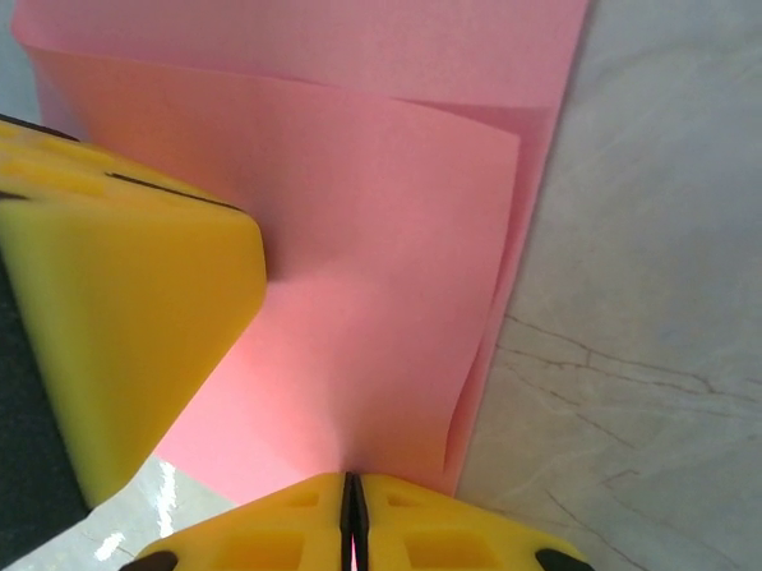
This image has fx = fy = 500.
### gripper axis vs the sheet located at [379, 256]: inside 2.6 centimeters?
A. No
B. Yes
A. No

